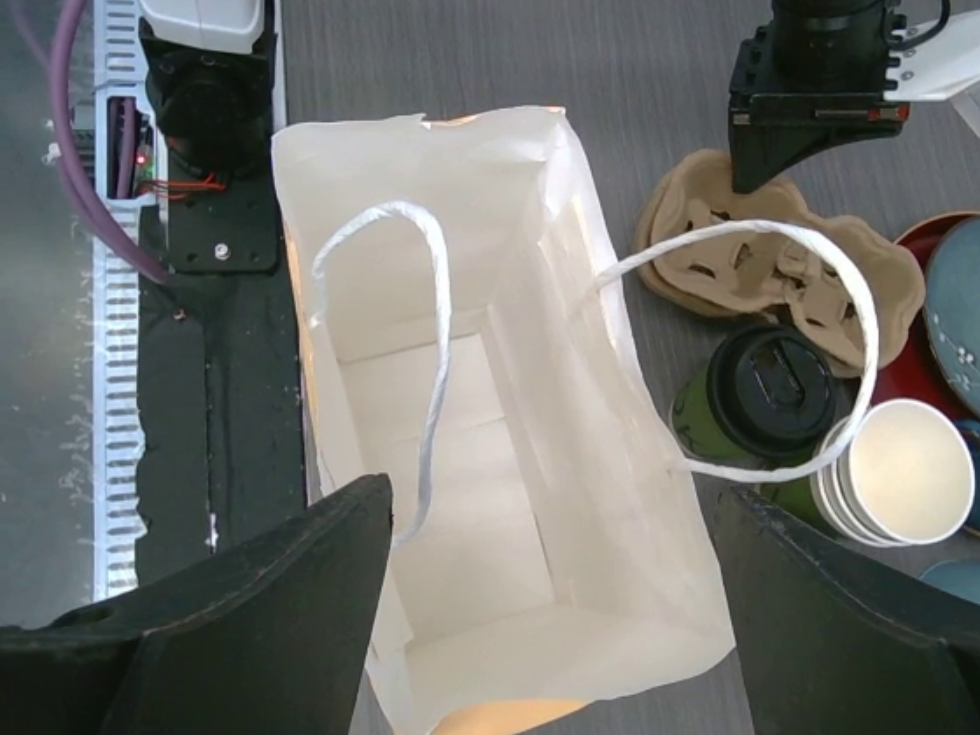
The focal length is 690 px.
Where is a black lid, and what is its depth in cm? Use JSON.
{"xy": [772, 385], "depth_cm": 43.2}
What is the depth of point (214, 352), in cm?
46.7
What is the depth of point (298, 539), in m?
0.104
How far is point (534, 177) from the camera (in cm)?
28.4
